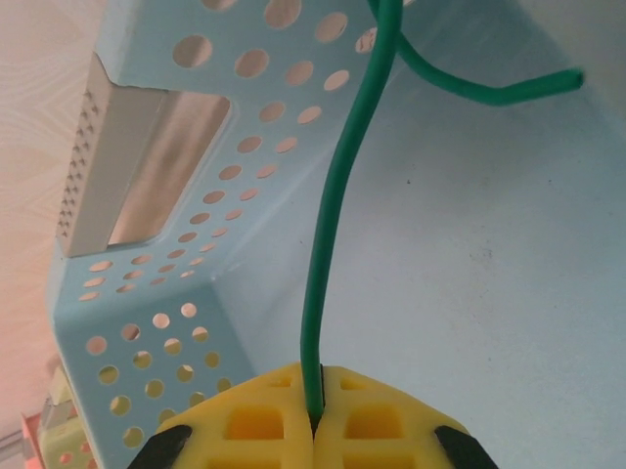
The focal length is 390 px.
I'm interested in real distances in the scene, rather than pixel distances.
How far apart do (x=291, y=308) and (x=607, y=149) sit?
13.0 centimetres

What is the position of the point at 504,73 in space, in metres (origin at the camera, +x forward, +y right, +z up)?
(0.100, 0.050, 0.043)

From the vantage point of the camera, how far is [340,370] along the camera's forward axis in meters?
0.086

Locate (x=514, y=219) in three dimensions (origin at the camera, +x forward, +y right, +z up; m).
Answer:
(0.105, 0.055, 0.005)

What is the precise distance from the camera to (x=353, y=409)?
71 mm

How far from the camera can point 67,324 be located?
0.570 feet

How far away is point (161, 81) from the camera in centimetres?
8.2

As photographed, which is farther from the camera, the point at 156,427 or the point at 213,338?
the point at 213,338

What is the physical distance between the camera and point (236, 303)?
20.8 cm

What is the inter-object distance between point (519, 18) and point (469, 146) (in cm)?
3.3

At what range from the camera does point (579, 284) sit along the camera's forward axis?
0.098 m

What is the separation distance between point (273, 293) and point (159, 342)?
0.209 ft

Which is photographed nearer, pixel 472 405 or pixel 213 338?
pixel 472 405

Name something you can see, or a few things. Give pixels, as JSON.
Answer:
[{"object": "single green cable", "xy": [320, 273]}]

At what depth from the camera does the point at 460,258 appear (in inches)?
4.67

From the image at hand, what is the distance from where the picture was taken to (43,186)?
0.171 meters

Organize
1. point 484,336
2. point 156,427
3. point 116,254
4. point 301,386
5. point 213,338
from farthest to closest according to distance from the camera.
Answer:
point 213,338, point 156,427, point 116,254, point 484,336, point 301,386

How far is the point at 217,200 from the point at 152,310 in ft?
0.284
